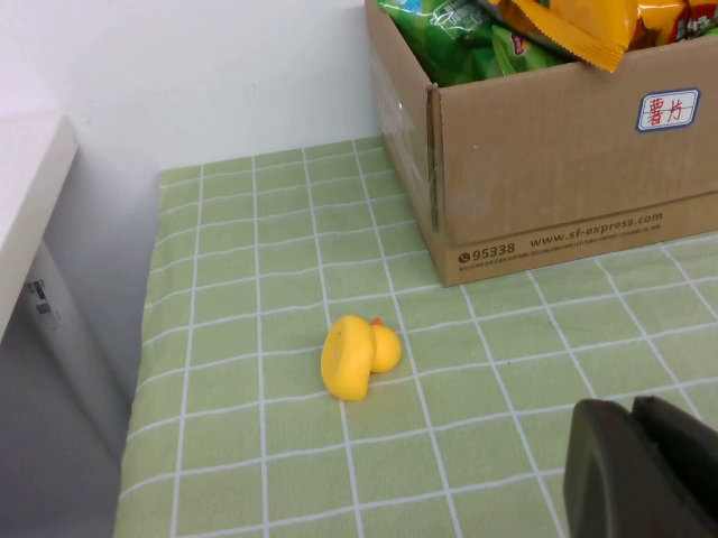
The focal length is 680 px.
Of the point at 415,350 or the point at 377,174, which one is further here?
the point at 377,174

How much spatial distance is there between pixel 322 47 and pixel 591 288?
31.5cm

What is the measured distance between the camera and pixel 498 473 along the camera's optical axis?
14.02 inches

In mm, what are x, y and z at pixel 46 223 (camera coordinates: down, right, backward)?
(-42, -239, -529)

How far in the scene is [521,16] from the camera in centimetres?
41.8

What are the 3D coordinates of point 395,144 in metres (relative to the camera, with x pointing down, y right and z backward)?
(-0.110, 0.033, -0.553)

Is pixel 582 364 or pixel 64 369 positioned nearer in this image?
pixel 582 364

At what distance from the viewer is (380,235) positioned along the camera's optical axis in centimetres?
53.2

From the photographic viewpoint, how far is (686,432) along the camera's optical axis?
97mm

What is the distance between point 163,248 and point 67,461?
34.6 centimetres

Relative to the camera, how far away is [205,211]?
59.0cm

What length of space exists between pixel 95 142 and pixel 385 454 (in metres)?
0.418

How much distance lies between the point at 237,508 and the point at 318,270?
198 millimetres

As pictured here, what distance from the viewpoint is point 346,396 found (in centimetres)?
40.0

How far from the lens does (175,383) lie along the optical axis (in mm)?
433

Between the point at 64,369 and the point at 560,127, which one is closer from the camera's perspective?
the point at 560,127

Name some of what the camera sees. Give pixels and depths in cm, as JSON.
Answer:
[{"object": "yellow duck toy", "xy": [357, 356], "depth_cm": 39.8}]

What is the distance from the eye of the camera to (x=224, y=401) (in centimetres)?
41.7
